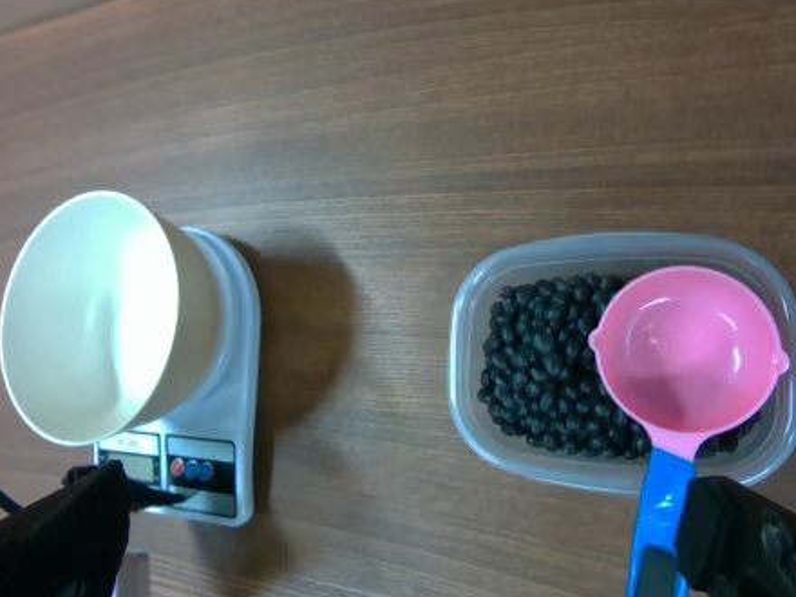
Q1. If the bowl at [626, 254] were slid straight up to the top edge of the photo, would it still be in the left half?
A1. No.

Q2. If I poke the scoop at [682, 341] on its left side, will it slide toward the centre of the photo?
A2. No.

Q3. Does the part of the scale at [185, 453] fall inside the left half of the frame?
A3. Yes.

